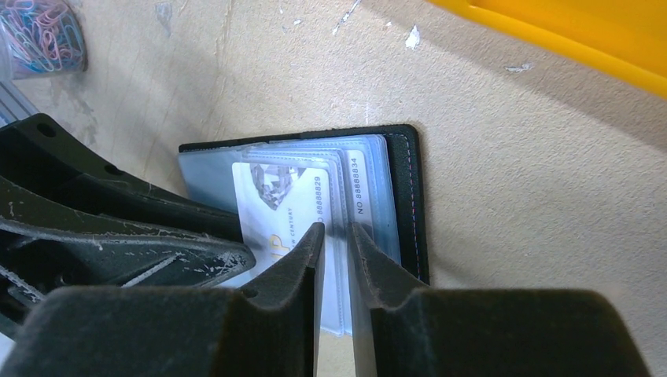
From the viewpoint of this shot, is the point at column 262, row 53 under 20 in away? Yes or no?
yes
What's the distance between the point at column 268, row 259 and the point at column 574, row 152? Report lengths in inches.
5.6 in
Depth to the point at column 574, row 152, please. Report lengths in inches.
4.1 in
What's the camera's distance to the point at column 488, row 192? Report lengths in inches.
4.8 in
